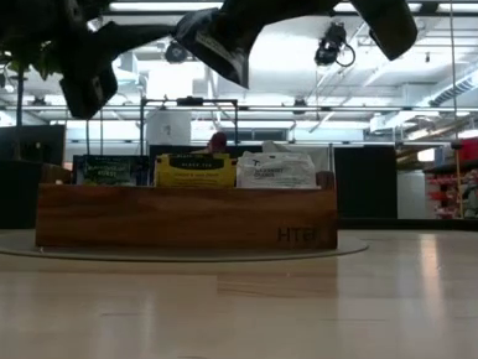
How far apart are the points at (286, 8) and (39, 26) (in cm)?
17.8
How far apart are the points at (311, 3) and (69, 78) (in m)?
0.194
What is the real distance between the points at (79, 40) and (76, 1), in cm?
3.2
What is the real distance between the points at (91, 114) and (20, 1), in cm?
9.4
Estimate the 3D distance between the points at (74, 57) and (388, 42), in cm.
21.0
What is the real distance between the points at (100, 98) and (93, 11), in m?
0.080
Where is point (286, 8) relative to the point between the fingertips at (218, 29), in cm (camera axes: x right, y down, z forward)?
4.7, -0.8, -1.8
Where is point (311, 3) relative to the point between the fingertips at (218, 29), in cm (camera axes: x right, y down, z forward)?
6.3, -1.0, -2.3
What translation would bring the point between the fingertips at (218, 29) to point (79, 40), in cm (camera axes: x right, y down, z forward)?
-10.5, 0.5, 1.1
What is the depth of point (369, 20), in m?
0.202
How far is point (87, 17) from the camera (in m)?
0.357
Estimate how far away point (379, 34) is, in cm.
21.0
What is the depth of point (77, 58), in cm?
29.4
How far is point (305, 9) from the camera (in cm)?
27.9
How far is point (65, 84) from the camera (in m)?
0.312
